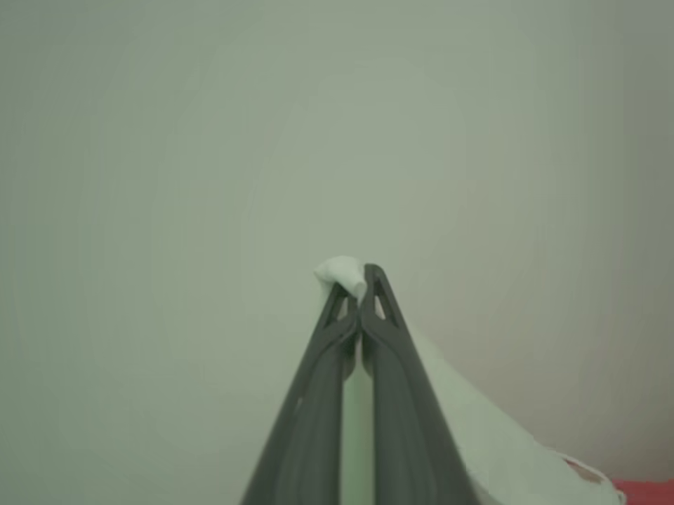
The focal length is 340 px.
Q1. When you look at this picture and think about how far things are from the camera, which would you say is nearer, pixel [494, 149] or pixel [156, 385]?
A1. pixel [156, 385]

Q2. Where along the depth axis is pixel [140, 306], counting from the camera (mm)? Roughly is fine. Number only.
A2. 220

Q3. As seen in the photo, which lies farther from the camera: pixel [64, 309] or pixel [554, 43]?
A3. pixel [554, 43]

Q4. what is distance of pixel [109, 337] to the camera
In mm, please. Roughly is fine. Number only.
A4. 214

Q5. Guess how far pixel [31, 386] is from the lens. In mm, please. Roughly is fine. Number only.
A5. 202

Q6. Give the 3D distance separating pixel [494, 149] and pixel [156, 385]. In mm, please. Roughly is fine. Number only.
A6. 397

